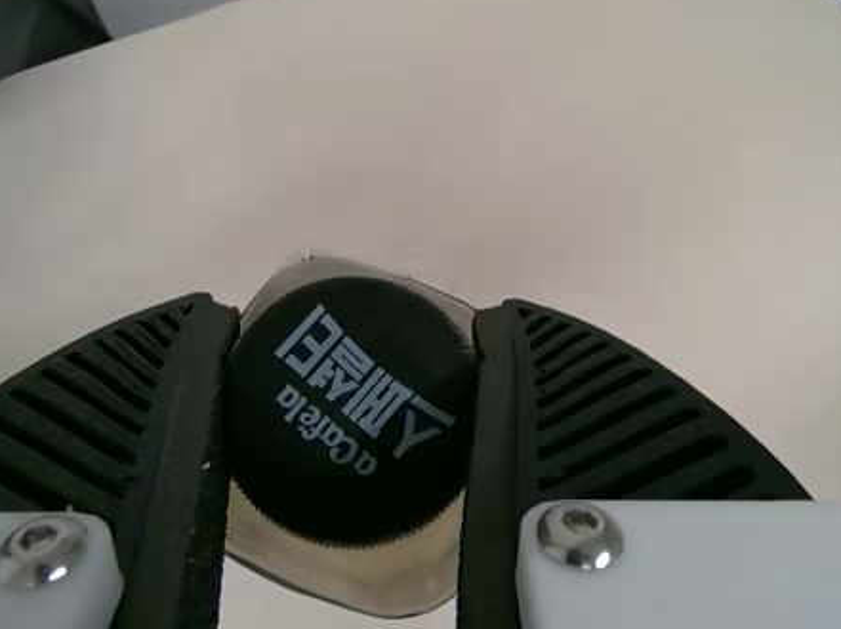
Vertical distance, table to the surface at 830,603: 24 centimetres
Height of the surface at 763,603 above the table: 24 centimetres
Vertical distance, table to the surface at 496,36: 0 centimetres
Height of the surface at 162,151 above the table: 0 centimetres
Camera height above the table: 31 centimetres
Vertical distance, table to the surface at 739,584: 24 centimetres
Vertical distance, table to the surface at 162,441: 22 centimetres
